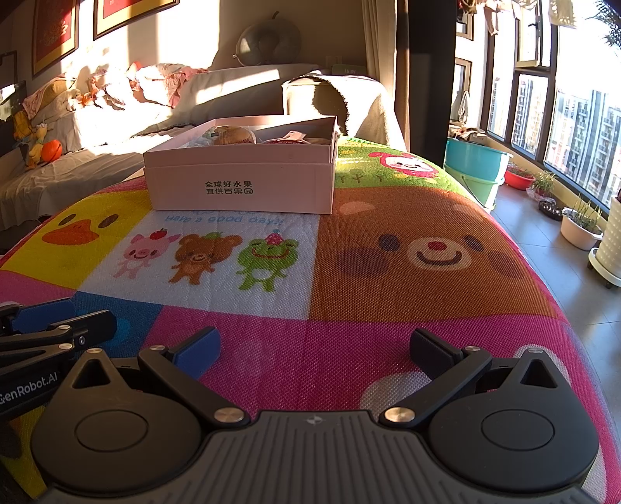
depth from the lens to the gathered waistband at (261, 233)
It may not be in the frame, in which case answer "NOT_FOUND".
NOT_FOUND
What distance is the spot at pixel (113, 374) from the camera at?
approximately 0.061 m
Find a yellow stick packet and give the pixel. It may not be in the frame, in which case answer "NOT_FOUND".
NOT_FOUND
